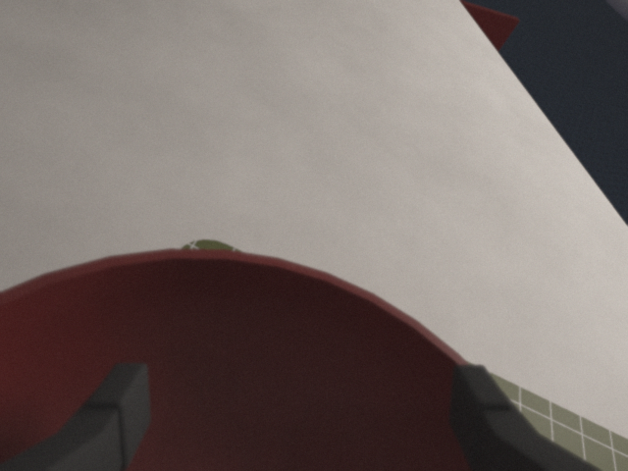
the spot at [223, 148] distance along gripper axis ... 126 millimetres
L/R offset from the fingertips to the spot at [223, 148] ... left: 35 millimetres
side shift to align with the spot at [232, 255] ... left: 18 millimetres
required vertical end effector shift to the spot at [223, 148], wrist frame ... up: 49 millimetres
